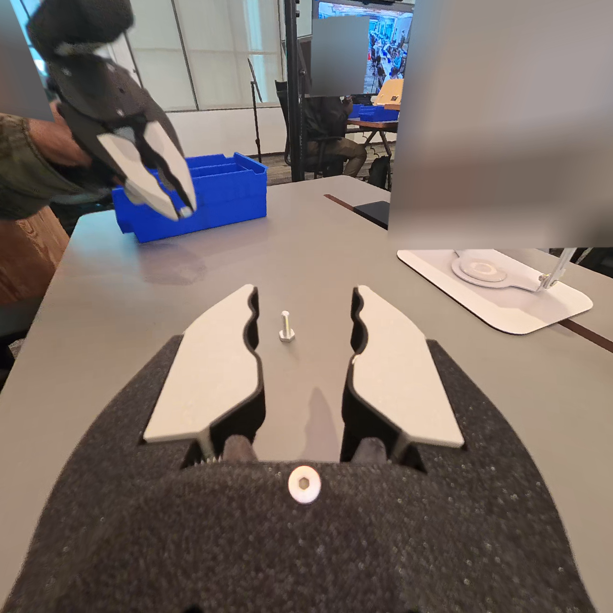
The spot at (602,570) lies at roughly 0.154 metres from the camera.
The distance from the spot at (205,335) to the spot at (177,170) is 0.283 metres.
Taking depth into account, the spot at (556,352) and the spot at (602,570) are 0.190 metres apart.
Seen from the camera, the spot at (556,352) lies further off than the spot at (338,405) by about 0.043 metres.
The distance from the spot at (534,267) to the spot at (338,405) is 0.408 metres.
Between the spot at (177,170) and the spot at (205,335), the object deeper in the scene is the spot at (177,170).
